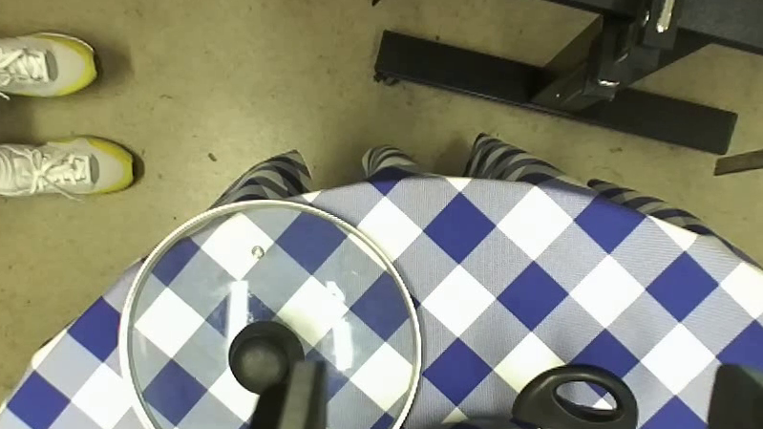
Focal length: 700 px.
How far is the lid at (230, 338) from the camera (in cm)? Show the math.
Real size: about 25.3 cm
Opposite edges: (121, 334), (419, 345)
Size in pixels = sqrt((419 - 121)^2 + (345 - 334)^2) = 298 px
Depth = focal length * real size / size in pixels = 700 * 25.3 / 298 = 59.4 cm
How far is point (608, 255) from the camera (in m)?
0.556
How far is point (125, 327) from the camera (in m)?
0.591
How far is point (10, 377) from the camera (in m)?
1.394
